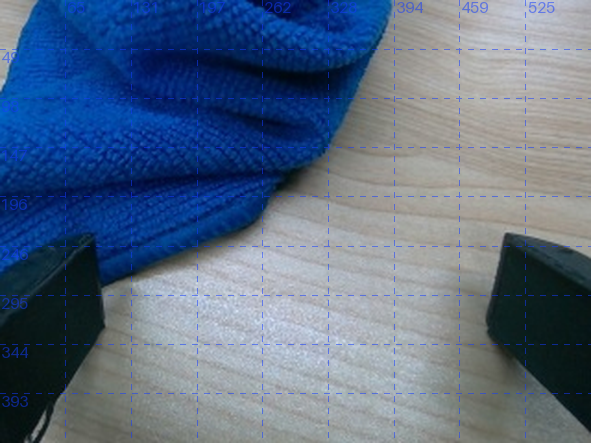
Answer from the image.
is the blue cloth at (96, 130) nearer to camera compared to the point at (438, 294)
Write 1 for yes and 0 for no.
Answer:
1
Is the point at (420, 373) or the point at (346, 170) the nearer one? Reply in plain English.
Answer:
The closer one is the point at (420, 373).
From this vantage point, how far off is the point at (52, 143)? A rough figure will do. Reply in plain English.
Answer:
About 8 cm.
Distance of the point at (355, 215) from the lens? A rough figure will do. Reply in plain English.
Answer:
Estimated at 11 cm.
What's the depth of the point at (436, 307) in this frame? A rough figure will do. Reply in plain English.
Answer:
Around 10 cm.
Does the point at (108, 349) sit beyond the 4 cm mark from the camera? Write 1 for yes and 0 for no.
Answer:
1
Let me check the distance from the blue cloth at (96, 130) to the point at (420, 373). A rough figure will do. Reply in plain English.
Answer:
About 9 cm.
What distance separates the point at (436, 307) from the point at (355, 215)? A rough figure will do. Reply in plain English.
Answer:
It's about 3 cm.
